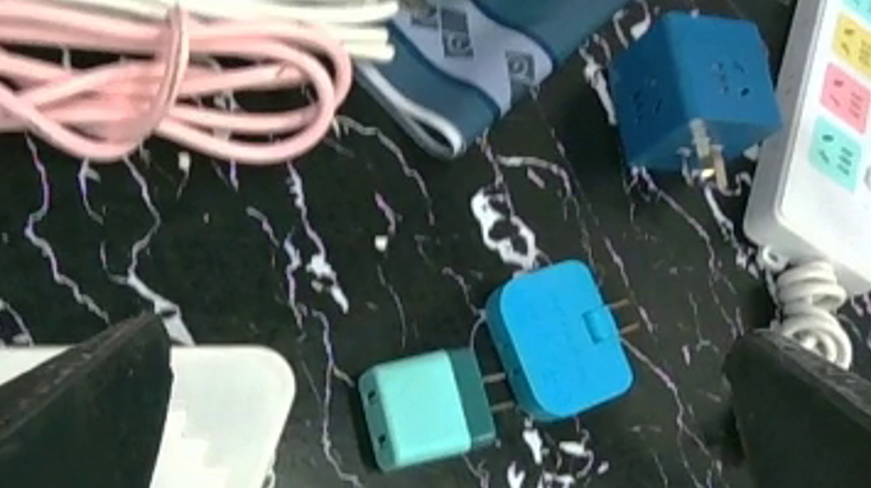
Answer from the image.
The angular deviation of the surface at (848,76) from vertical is 90 degrees.
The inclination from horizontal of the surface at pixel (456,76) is 30 degrees.
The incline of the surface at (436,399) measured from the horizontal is 2 degrees.
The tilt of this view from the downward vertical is 30 degrees.
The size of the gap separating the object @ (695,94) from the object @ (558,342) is 2.8in.
